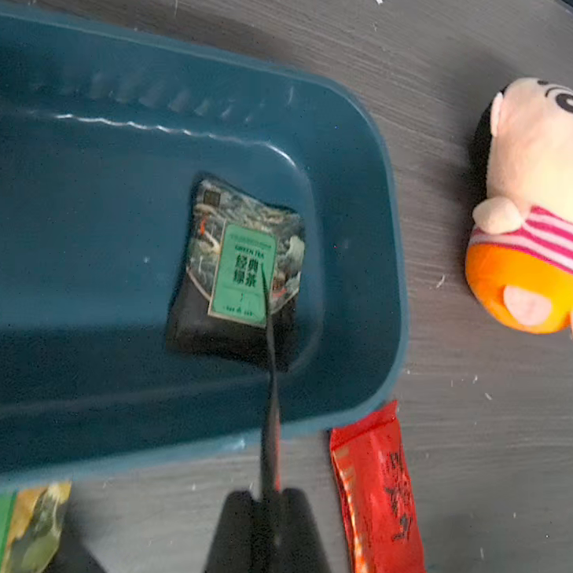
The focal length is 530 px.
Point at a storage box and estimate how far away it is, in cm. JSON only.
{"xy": [19, 227], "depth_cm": 24.7}
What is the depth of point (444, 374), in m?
0.382
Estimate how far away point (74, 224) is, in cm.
26.0
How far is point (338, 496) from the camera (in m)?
0.315
